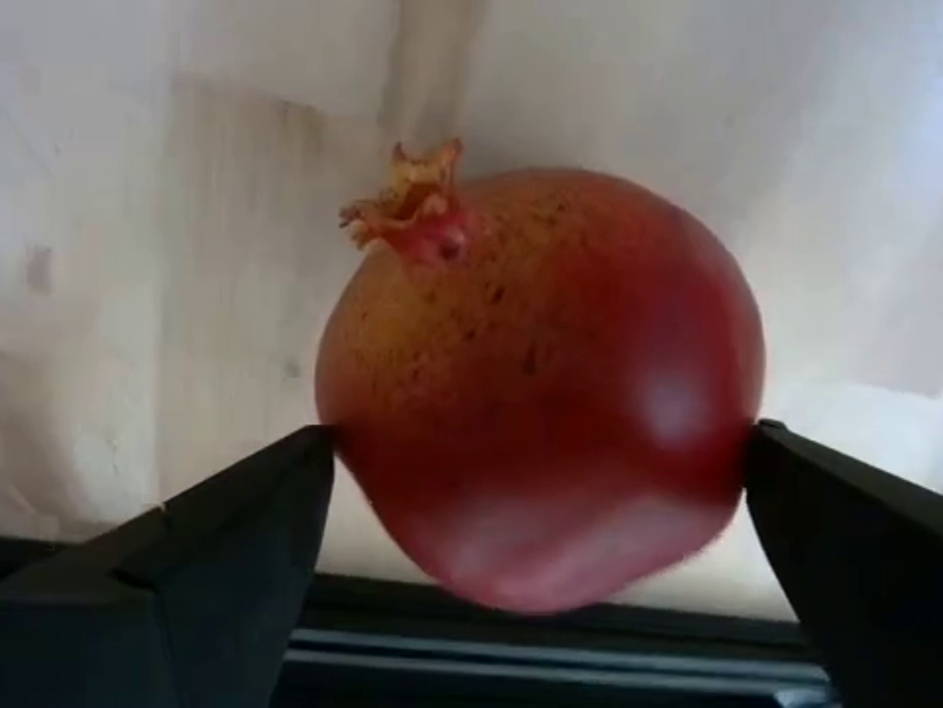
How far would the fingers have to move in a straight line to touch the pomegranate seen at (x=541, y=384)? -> 0.024 m.
